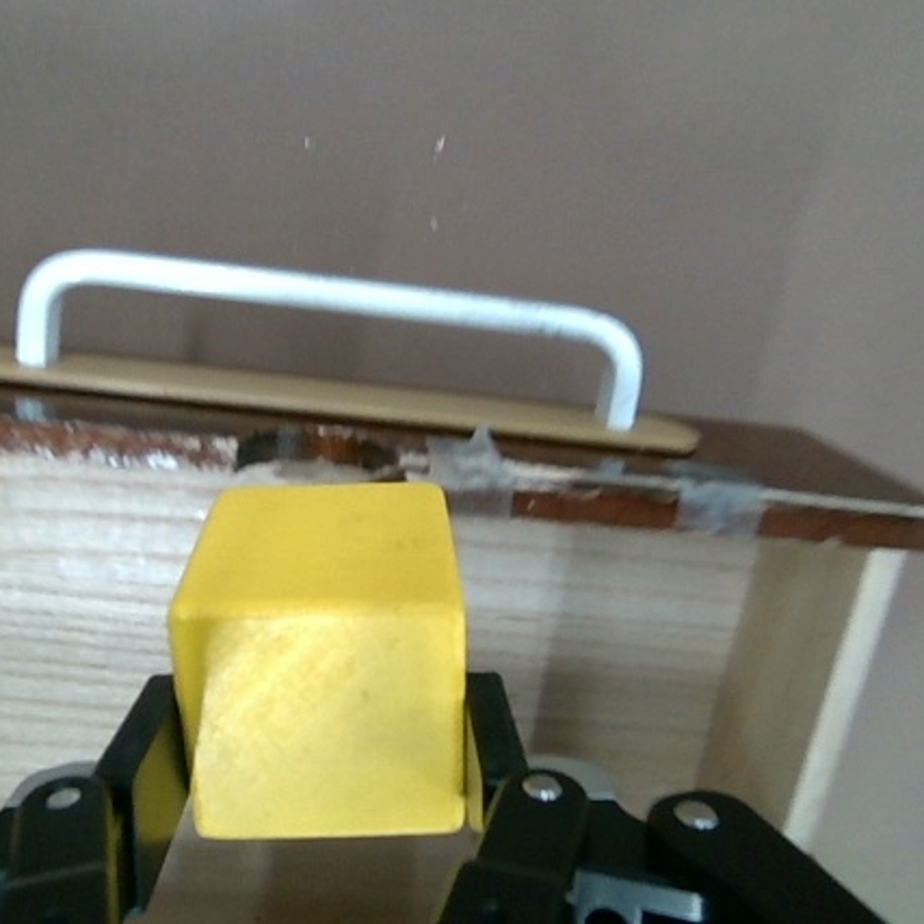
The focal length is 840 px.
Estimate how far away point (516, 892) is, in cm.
8.7
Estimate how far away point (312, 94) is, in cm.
33.6
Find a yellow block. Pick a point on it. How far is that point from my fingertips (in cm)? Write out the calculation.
Where the fingertips would meet: pixel (324, 713), depth ≈ 16.4 cm
Yellow block: pixel (319, 611), depth ≈ 13.8 cm
Forward = object depth - fingertip depth = 13.8 - 16.4 = -2.6 cm
Right of the fingertips ≈ 0.1 cm
Down from the fingertips ≈ -2.6 cm
Total distance = √(forward² + right² + down²) = √((-2.6)² + 0.1² + (-2.6)²) = 3.7 cm
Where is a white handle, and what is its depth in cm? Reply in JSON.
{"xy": [68, 269], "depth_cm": 20.9}
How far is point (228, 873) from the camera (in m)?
0.290
